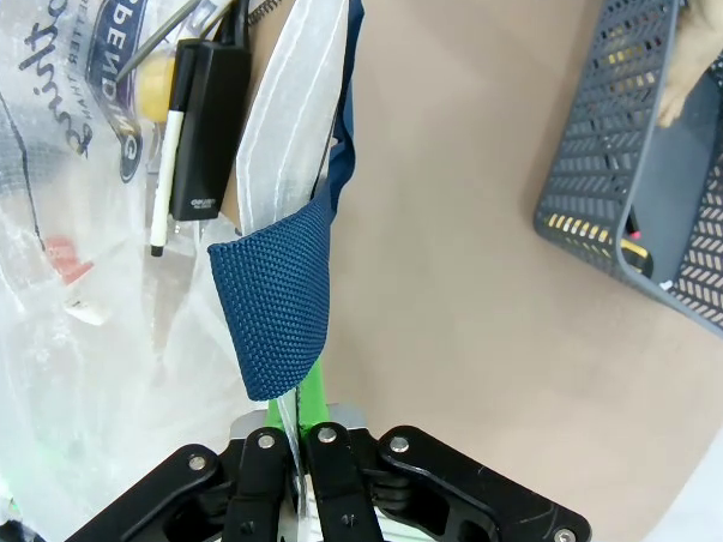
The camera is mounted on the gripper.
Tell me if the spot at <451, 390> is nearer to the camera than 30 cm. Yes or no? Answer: no
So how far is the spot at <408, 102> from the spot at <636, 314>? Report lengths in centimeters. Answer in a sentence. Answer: In the real scene, the spot at <408, 102> and the spot at <636, 314> are separated by 31.6 cm, point to point.
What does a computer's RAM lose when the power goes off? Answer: Its stored data
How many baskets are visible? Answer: One
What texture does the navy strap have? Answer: A coarse woven texture
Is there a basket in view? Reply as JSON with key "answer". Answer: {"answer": "yes"}
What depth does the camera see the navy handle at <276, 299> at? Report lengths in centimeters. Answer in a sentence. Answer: Relative to the camera, the navy handle at <276, 299> sits at a depth of 9.7 cm.
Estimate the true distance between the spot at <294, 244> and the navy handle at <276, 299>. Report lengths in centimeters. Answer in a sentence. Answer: In the real scene, the spot at <294, 244> and the navy handle at <276, 299> are separated by 1.3 cm, point to point.
